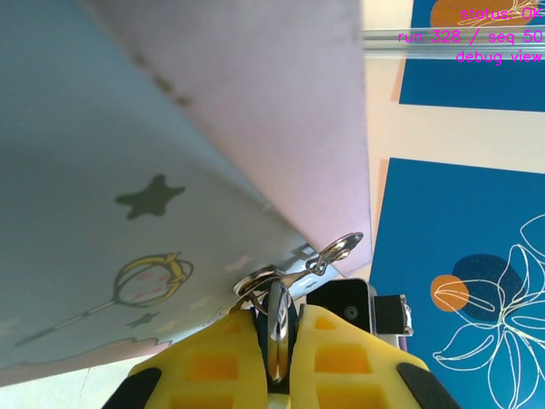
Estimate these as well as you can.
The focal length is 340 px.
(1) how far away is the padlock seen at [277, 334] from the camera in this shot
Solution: Its depth is about 69 mm.
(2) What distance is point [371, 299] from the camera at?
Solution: About 207 mm.
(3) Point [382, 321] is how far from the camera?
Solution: Somewhere near 202 mm.
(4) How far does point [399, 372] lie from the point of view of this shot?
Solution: Approximately 60 mm.
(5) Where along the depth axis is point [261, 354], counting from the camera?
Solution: It's roughly 68 mm from the lens.
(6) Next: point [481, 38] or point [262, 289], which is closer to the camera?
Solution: Point [262, 289], by the look of it.
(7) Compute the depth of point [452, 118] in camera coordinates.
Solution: Maybe 623 mm.
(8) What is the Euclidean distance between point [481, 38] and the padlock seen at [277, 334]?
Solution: Best guess: 740 mm.
